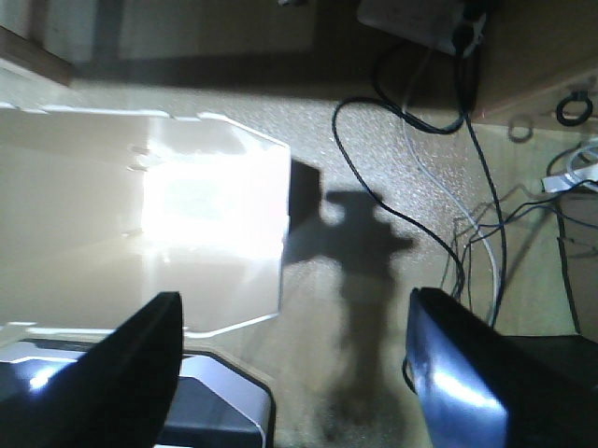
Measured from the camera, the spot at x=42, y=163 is 57 cm away.
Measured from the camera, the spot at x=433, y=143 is 82 cm away.
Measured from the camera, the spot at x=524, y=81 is 65 cm away.
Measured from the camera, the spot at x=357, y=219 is 83 cm away.
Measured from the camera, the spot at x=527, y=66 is 64 cm away.
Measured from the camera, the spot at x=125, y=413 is 8 cm away.
